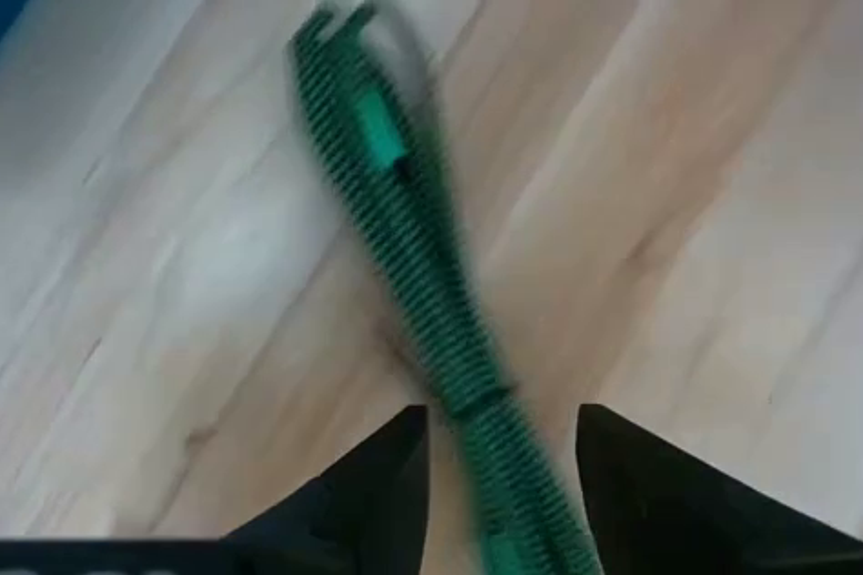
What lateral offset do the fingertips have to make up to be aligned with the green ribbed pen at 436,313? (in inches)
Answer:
0.6 inches to the left.
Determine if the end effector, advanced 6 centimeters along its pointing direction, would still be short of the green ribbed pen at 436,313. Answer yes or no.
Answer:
no
